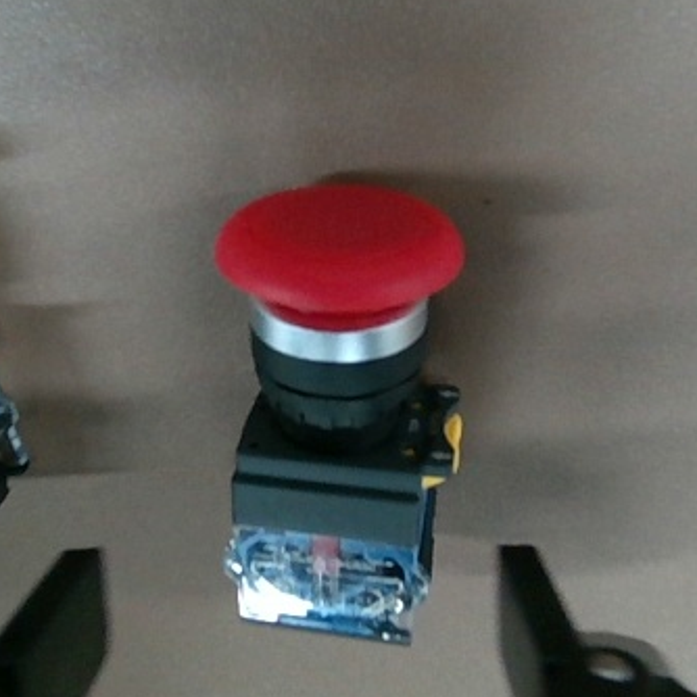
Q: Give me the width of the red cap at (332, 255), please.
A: About 3.9 centimeters, judging by the image.
